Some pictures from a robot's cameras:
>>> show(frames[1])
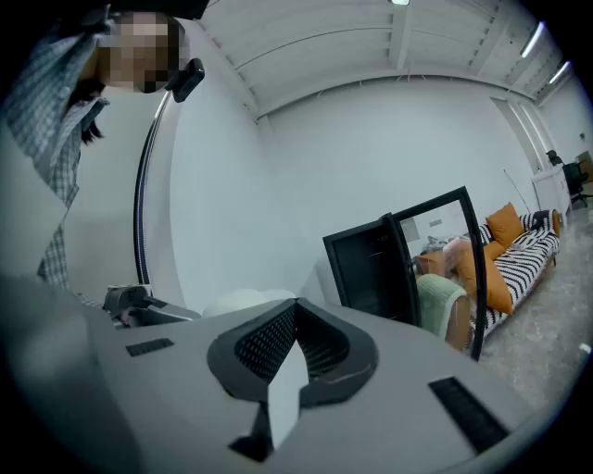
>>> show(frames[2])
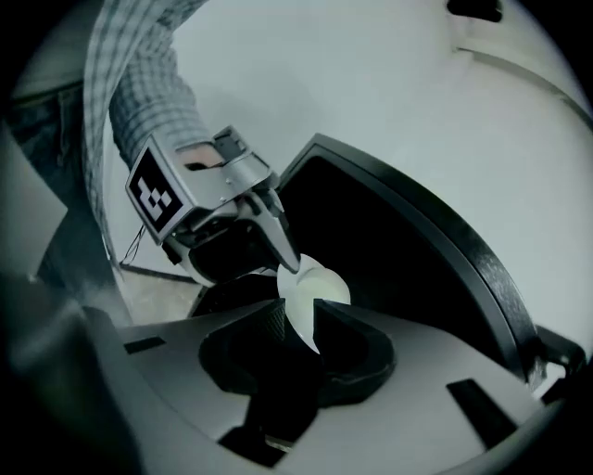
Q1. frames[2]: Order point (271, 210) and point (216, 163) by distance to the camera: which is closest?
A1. Point (216, 163).

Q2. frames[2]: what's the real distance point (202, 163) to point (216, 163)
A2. Roughly 0.012 m.

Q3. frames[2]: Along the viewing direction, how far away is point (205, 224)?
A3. Roughly 0.082 m.

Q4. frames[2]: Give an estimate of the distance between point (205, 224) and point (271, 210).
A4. Roughly 0.071 m.

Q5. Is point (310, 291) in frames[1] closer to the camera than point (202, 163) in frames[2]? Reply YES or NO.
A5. NO.

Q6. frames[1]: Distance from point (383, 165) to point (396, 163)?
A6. Roughly 0.133 m.

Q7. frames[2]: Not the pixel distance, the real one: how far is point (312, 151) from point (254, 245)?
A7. Roughly 0.151 m.

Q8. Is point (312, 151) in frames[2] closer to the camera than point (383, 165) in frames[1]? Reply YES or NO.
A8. YES.

